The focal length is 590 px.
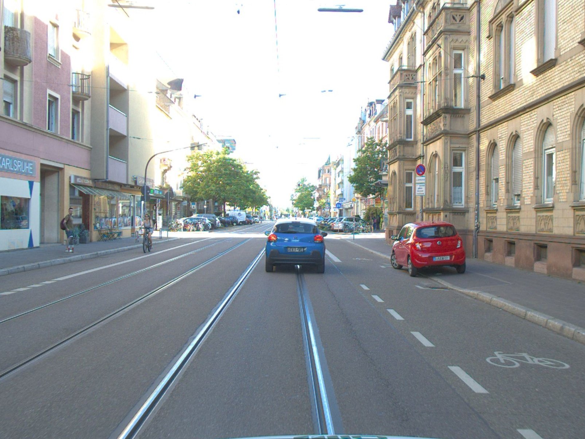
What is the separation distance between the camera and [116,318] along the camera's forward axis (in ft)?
29.2

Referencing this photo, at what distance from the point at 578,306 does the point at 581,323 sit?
1820 millimetres

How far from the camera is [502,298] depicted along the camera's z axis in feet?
36.8

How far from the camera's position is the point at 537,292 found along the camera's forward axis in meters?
12.2

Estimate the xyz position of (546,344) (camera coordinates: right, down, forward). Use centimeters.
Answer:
(326, 153, 751)

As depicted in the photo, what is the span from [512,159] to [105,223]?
2440cm

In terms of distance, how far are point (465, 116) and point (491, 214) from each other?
4209 millimetres

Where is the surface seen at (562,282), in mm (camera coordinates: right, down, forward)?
(6309, 1401, 13613)

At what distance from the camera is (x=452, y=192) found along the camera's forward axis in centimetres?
2275

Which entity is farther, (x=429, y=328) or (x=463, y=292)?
(x=463, y=292)

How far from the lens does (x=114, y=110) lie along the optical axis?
34.7 meters

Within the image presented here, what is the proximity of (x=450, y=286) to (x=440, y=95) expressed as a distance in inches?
440

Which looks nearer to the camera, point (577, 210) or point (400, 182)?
point (577, 210)

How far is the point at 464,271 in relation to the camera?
55.5 ft

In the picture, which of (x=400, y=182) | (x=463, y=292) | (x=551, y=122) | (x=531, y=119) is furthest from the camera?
(x=400, y=182)

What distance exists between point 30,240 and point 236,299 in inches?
674

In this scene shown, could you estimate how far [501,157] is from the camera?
64.1 feet

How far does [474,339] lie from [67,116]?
26.0 meters

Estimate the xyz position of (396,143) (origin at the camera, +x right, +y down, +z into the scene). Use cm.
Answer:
(573, -398, 3218)

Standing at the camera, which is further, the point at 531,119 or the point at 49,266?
the point at 49,266

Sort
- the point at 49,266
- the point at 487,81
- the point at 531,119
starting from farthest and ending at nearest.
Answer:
the point at 487,81 → the point at 49,266 → the point at 531,119

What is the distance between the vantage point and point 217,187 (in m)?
76.5

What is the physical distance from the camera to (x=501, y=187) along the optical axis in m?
19.5
